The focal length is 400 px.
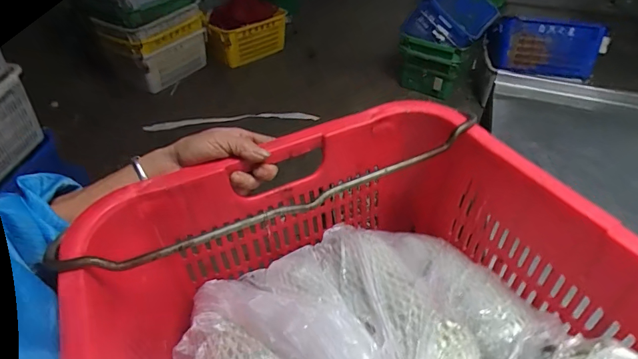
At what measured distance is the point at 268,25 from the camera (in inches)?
94.14

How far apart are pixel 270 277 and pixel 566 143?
35.98 inches

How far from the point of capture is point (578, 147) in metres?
1.007

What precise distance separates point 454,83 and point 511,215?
90.43 inches

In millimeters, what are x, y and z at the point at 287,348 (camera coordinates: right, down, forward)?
(-28, 150, 353)

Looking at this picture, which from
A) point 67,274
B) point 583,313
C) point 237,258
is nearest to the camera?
point 67,274

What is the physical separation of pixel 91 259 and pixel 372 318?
25.6 centimetres

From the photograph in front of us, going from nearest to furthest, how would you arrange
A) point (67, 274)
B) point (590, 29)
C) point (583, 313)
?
point (67, 274)
point (583, 313)
point (590, 29)

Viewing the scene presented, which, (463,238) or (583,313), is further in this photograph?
(463,238)

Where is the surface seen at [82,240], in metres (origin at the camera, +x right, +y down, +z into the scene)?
(-0.211, 0.054, 0.354)

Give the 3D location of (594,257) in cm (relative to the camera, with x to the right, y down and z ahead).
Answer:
(23.6, 6.7, 34.2)

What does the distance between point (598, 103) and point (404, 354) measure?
1.192 metres

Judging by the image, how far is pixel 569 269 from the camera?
0.369m

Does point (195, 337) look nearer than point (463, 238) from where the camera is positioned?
Yes

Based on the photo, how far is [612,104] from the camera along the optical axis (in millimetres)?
1183

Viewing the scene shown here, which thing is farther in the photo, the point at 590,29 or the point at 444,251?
the point at 590,29

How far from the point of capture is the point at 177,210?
16.12 inches

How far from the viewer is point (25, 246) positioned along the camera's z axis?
13.52 inches

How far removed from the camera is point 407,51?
7.835 ft

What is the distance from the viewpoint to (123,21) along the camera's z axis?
1850 mm

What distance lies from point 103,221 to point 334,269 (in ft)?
0.827

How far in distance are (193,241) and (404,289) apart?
0.692 ft

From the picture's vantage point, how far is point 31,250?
0.345m
